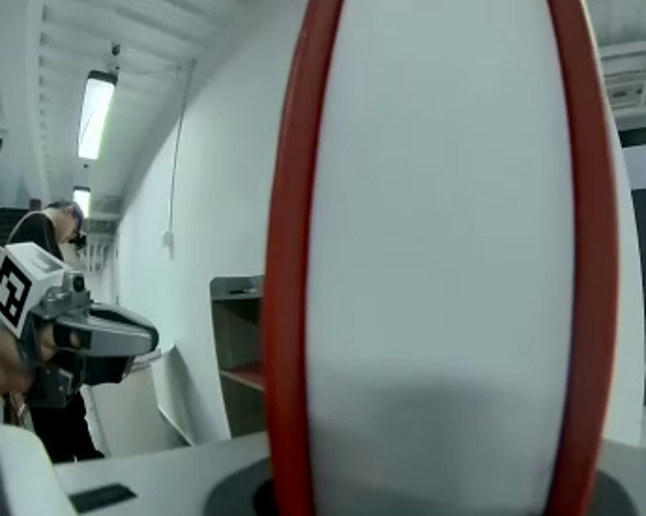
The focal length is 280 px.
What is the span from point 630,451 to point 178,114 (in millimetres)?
2416

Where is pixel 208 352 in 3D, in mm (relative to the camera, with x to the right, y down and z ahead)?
(-532, 416, 1286)

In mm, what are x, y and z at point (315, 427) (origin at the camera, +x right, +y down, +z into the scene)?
(-4, 39, 61)

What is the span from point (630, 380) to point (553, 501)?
405 millimetres

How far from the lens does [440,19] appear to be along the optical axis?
0.187ft

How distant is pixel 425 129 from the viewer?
0.056 meters

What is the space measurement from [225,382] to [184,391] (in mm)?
1045

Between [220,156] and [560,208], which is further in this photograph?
[220,156]

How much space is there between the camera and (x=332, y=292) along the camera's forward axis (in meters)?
0.061

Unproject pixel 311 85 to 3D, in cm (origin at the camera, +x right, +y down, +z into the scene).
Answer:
(-0.4, -4.0, 6.2)

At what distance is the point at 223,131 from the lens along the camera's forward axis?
1.282 meters

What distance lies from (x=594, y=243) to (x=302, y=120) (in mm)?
66

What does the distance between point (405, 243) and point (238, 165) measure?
118.8cm

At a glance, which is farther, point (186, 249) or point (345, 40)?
point (186, 249)

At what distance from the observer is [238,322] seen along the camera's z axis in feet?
2.897

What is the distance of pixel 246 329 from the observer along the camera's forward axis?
35.15 inches

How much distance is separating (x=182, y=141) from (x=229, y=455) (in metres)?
2.027

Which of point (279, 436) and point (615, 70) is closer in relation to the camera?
point (279, 436)

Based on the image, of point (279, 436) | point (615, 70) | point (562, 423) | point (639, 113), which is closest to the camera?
point (562, 423)

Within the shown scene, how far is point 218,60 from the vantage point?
1.517m

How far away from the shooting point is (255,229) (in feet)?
3.276

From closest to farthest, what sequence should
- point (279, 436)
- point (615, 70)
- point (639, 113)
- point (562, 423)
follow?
point (562, 423) → point (279, 436) → point (615, 70) → point (639, 113)

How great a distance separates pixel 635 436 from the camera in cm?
19.3
